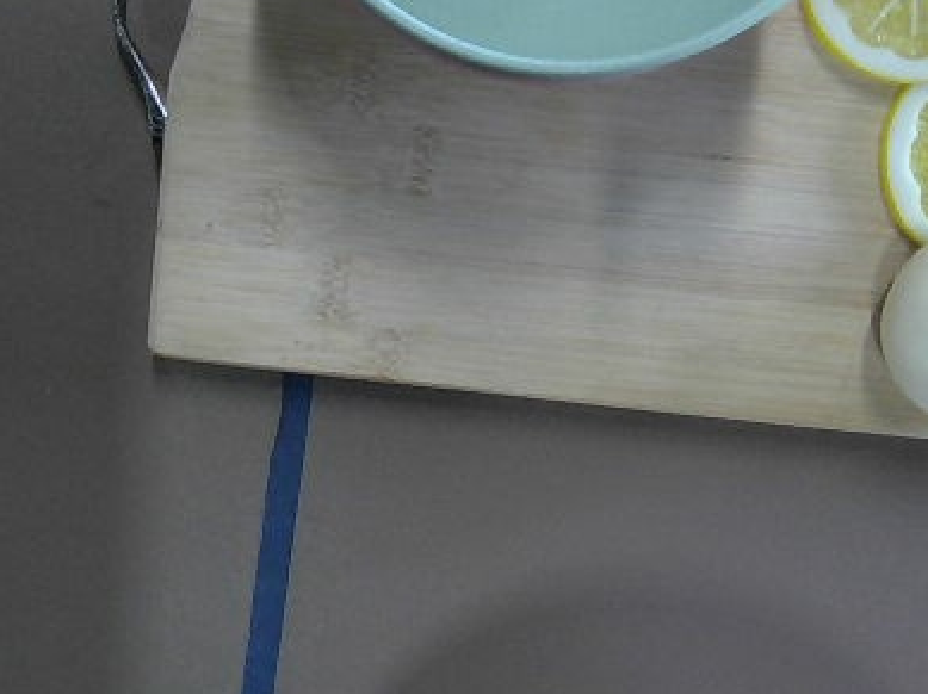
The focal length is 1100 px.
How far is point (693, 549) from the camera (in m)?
0.330
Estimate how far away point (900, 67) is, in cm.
30.2
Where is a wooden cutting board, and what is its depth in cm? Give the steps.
Pixel: (666, 239)
Edge pixels: (179, 52), (879, 126)
Apparent size = sqrt((879 - 179)^2 + (126 - 52)^2) = 704 px
Physical size: about 19.6 cm
Distance from the camera = focal length * physical size / apparent size = 1100 * 19.6 / 704 = 30.6 cm
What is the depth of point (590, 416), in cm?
32.6
